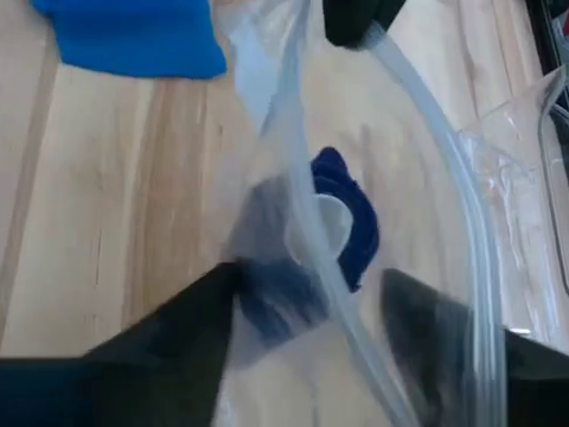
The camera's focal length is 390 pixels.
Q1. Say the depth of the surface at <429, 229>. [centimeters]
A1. 33.8

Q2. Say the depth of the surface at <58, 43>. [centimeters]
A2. 21.0

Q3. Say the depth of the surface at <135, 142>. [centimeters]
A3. 22.2

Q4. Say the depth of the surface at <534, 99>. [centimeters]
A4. 33.3

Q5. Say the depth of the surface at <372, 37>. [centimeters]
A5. 9.4

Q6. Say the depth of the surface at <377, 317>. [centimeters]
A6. 28.5

